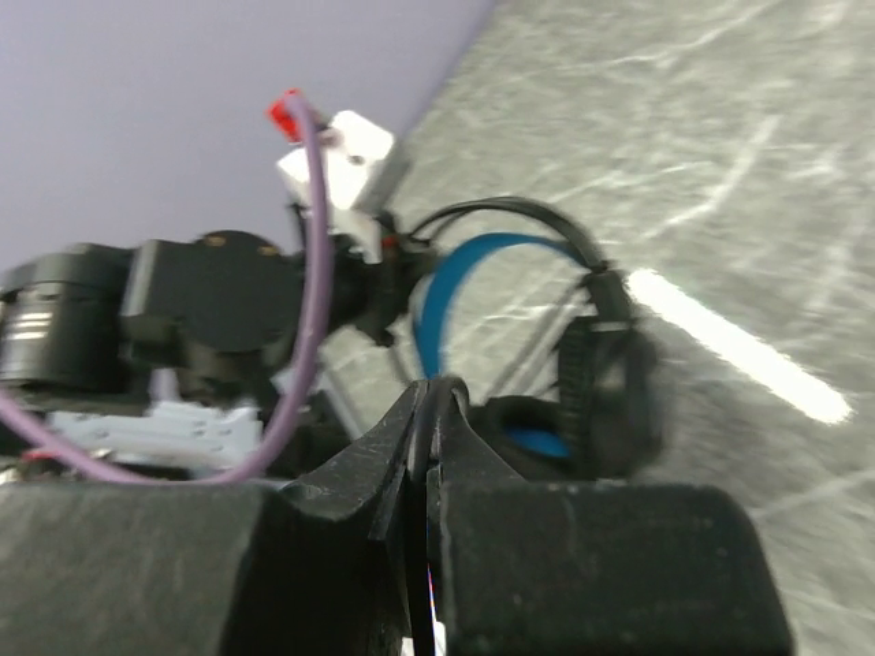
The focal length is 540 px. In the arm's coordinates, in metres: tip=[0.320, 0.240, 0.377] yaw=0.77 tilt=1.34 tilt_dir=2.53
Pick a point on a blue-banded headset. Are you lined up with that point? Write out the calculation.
Blue-banded headset: at (603, 429)
Going straight down, the gripper lands at: (741, 493)
Error right in the picture ≈ -0.029 m
Error up in the picture ≈ 0.024 m
Picture right, in the arm's axes = (cos(yaw), sin(yaw)) = (cos(0.77), sin(0.77)) = (0.718, 0.696)
Picture up, in the arm's axes = (-sin(yaw), cos(yaw)) = (-0.696, 0.718)
Move = error right · picture right + error up · picture up = -0.029 · (0.718, 0.696) + 0.024 · (-0.696, 0.718) = (-0.038, -0.003) m
Target = tip + move = (0.320, 0.240) + (-0.038, -0.003) = (0.282, 0.237) m
Length of the move = √((-0.038)² + (-0.003)²) = 0.038 m
Lined up (within 0.02 m)? 0.038 ≥ 0.02, so no
